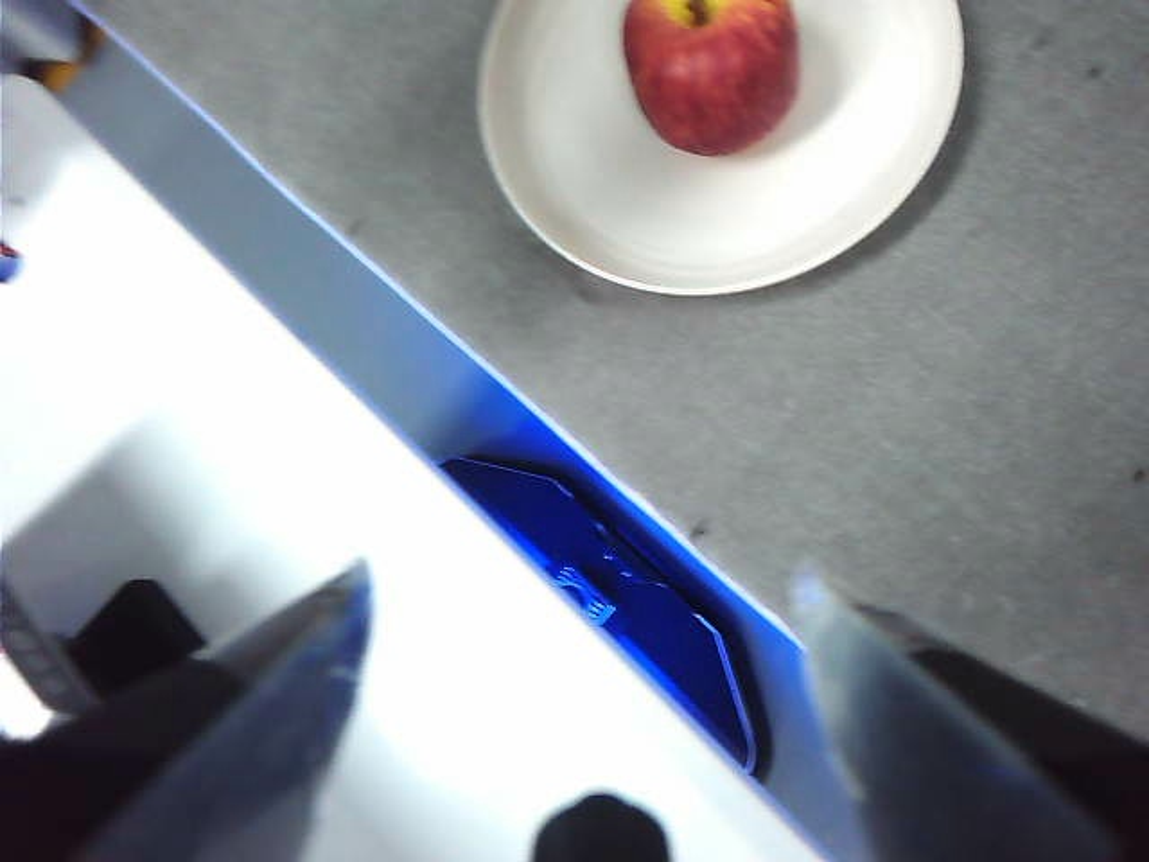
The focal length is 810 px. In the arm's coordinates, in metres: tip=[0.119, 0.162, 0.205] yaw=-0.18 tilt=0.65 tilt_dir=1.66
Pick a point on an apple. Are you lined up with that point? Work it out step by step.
Apple: at (711, 63)
Where the gripper would land if lowered straight down: (681, 616)
Gap right in the picture ≈ 0.021 m
Gap up in the picture ≈ 0.198 m
Picture right, in the arm's axes = (cos(yaw), sin(yaw)) = (cos(-0.18), sin(-0.18)) = (0.984, -0.179)
Picture up, in the arm's axes = (-sin(yaw), cos(yaw)) = (0.179, 0.984)
Move = gap right × picture right + gap up × picture up = 0.021 × (0.984, -0.179) + 0.198 × (0.179, 0.984) = (0.056, 0.191) m
Target = tip + move = (0.119, 0.162) + (0.056, 0.191) = (0.175, 0.353) m
Distance to move = √(0.056² + 0.191²) = 0.199 m
Lined up (within 0.02 m)? 0.199 ≥ 0.02, so no
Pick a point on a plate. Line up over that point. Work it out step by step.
Plate: at (652, 216)
Where the gripper would land if lowered straight down: (681, 616)
Gap right in the picture ≈ -0.008 m
Gap up in the picture ≈ 0.174 m
Picture right, in the arm's axes = (cos(yaw), sin(yaw)) = (cos(-0.18), sin(-0.18)) = (0.984, -0.179)
Picture up, in the arm's axes = (-sin(yaw), cos(yaw)) = (0.179, 0.984)
Move = gap right × picture right + gap up × picture up = -0.008 × (0.984, -0.179) + 0.174 × (0.179, 0.984) = (0.023, 0.173) m
Target = tip + move = (0.119, 0.162) + (0.023, 0.173) = (0.142, 0.335) m
Distance to move = √(0.023² + 0.173²) = 0.175 m
Already lined up (within 0.02 m)? 0.175 ≥ 0.02, so no
